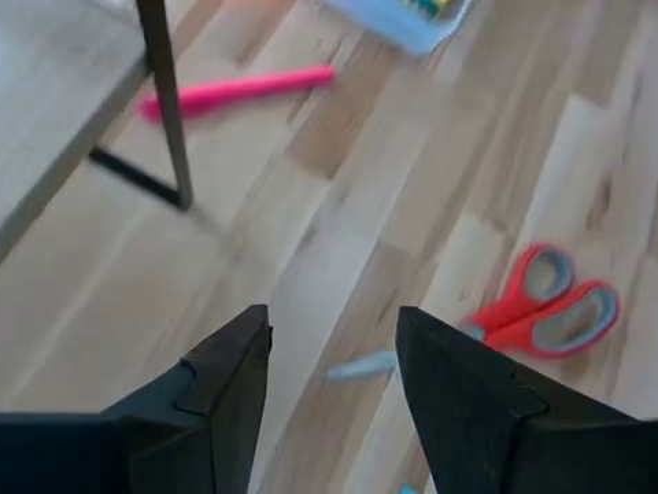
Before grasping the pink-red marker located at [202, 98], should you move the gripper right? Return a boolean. False
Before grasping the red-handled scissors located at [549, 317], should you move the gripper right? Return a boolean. True
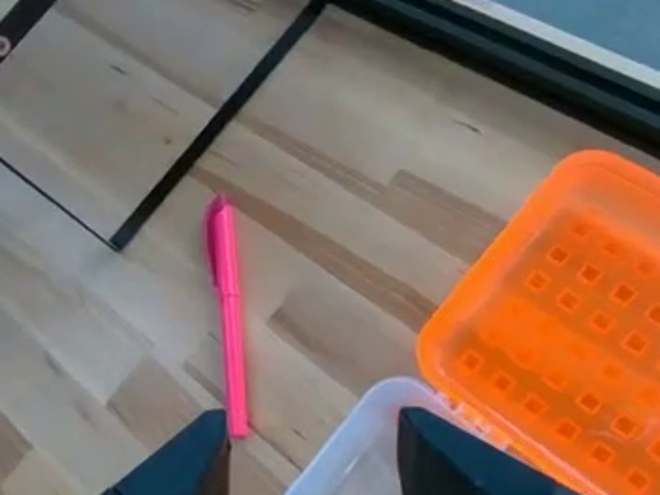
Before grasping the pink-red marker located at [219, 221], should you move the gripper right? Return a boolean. False
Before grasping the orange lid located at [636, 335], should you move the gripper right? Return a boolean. True
